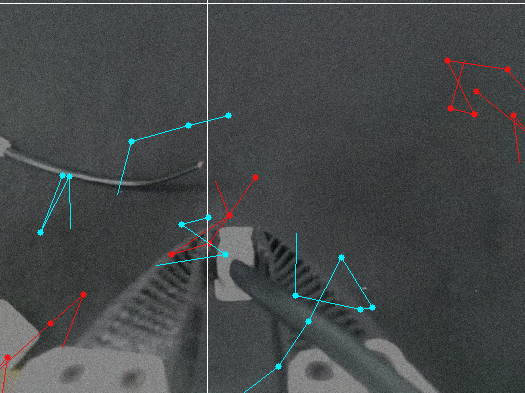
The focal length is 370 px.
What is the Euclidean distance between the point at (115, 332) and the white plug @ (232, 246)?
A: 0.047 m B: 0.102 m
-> A
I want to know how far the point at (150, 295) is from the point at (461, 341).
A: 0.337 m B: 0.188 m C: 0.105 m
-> B
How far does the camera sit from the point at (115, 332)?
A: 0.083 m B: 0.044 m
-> A
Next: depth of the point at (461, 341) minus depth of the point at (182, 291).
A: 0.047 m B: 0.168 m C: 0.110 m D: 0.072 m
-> C
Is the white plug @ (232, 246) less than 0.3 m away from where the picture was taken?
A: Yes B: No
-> A
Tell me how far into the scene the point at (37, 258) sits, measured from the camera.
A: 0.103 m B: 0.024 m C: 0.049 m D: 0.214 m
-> D
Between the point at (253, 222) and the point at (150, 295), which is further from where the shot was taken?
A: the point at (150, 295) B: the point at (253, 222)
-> B
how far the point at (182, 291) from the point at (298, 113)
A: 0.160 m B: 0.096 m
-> A
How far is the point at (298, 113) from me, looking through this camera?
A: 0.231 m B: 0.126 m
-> A
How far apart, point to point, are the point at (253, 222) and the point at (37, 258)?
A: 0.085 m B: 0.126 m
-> B
